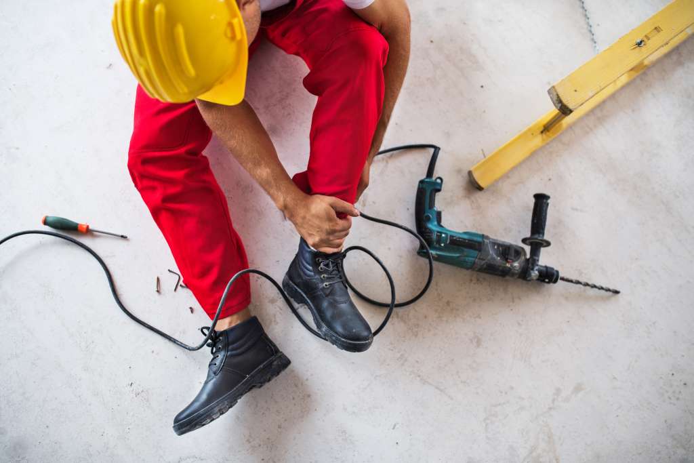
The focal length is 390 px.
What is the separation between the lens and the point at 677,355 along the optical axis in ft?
3.96

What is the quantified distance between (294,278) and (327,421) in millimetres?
418

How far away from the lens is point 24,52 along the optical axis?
4.14ft

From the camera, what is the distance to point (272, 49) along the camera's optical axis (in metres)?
1.30

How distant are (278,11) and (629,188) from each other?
4.04 ft

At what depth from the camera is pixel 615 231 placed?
128 cm

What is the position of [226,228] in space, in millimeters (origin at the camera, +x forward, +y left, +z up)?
(1047, 323, 9)

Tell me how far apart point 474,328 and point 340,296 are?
445mm

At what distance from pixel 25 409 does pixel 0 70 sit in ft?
3.41

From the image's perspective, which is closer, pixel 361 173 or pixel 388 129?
pixel 361 173

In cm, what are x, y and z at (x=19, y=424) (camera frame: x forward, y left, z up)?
(106, 89, -53)

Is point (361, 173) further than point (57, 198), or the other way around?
point (57, 198)

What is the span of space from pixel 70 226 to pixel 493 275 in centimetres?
128

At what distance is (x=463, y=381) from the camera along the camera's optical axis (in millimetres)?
1148

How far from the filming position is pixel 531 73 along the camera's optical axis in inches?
53.8

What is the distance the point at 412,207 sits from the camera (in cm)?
126

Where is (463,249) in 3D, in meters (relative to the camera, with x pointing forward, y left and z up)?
(1.13, -0.33, -0.05)

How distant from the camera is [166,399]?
1096 millimetres

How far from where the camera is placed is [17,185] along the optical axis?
1.19m

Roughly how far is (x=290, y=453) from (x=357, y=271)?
54 cm

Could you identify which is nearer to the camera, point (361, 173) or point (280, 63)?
point (361, 173)
